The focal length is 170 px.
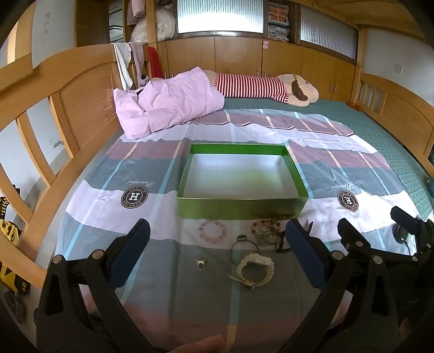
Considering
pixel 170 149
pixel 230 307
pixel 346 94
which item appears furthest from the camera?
pixel 346 94

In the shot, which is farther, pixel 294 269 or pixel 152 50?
pixel 152 50

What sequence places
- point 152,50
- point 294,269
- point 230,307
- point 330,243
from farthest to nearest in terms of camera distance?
point 152,50 > point 330,243 > point 294,269 > point 230,307

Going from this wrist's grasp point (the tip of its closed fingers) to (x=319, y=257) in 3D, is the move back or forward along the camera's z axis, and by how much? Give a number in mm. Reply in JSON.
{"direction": "back", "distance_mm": 64}

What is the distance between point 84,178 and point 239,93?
1.04m

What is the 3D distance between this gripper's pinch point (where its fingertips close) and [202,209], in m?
0.21

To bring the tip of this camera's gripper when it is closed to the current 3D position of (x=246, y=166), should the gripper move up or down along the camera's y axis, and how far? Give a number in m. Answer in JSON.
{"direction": "up", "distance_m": 0.053}

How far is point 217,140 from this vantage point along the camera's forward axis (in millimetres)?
624

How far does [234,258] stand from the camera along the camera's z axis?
289mm

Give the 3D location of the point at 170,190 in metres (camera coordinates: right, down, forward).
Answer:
(-0.124, 0.049, 0.427)

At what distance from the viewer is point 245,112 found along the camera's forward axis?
32.61 inches

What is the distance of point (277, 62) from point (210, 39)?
0.57 meters

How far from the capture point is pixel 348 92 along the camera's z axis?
1.19 metres

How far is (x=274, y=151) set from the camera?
1.540ft

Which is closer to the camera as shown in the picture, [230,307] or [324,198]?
[230,307]

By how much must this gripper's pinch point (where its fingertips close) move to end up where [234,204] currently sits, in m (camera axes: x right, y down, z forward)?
(0.034, 0.026, 0.189)

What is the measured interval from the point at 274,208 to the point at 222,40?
128.5cm

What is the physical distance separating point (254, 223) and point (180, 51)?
4.350 feet

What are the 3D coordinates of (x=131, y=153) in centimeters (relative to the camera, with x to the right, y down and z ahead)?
(-32.4, -7.1, 57.0)

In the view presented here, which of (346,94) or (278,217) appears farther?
(346,94)

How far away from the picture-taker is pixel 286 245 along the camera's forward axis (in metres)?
0.30

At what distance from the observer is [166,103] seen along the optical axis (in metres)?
0.69

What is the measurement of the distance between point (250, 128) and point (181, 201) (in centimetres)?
49.0

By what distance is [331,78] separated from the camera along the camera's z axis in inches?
44.42

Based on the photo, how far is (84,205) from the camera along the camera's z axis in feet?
1.21

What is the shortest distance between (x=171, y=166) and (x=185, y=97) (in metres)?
0.39

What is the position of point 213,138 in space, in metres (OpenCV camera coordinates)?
(-0.015, -0.129, 0.632)
